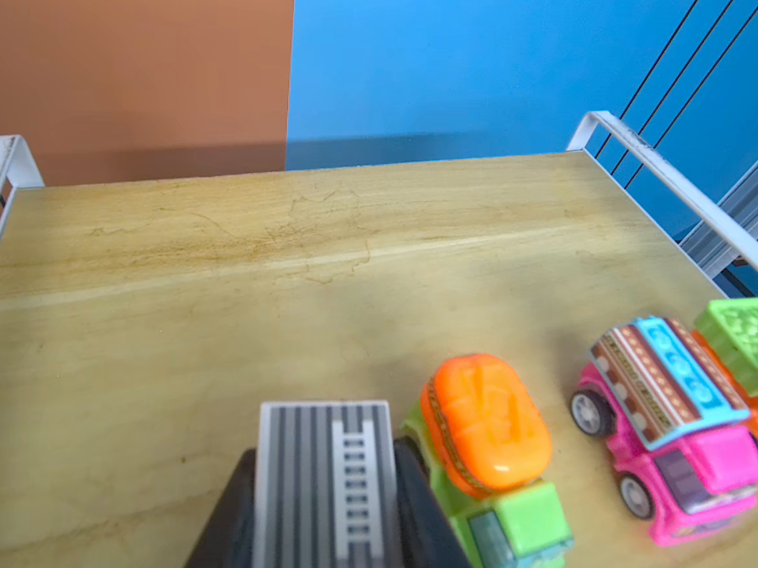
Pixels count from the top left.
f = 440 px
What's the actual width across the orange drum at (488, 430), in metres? 0.026
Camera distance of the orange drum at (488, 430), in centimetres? 10.3
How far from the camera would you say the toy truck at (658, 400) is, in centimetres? 11.8
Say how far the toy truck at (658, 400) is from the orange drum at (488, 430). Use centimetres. 5.4
